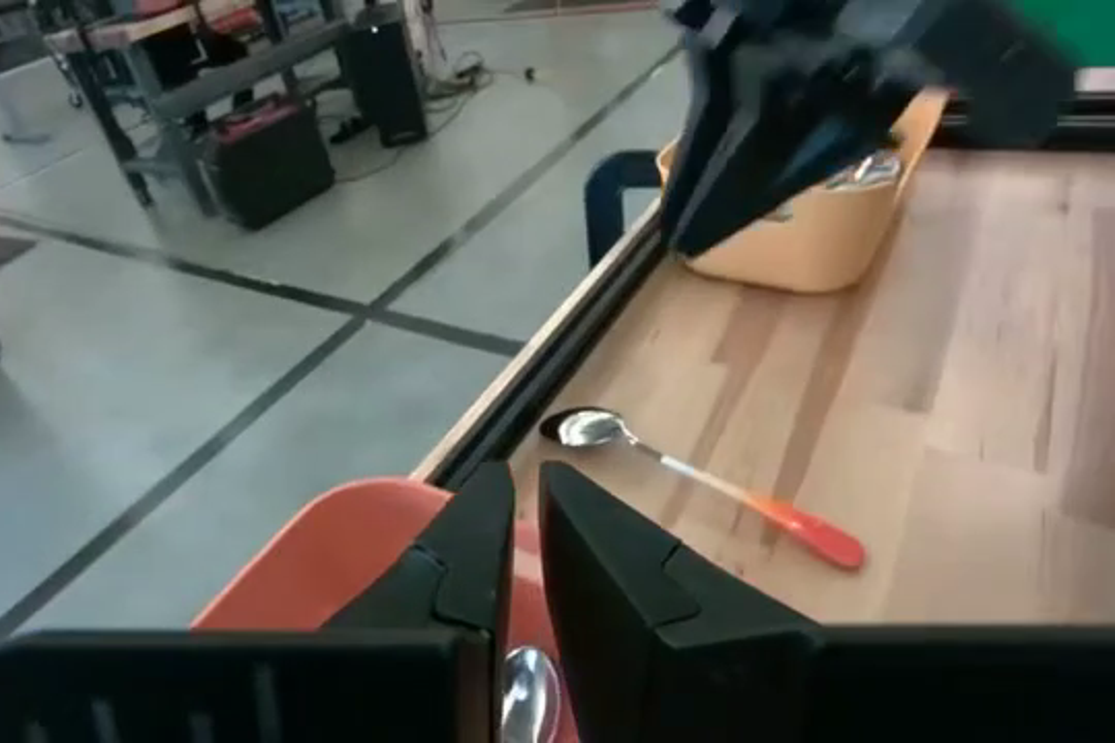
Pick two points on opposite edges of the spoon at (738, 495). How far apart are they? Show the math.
Physical size ≈ 16.2 cm
Edges: (555, 414), (864, 551)
Apparent size = √((864 - 555)² + (551 - 414)²) = 338 px
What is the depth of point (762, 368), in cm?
38.3
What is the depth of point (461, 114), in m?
3.60
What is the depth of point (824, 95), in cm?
21.6
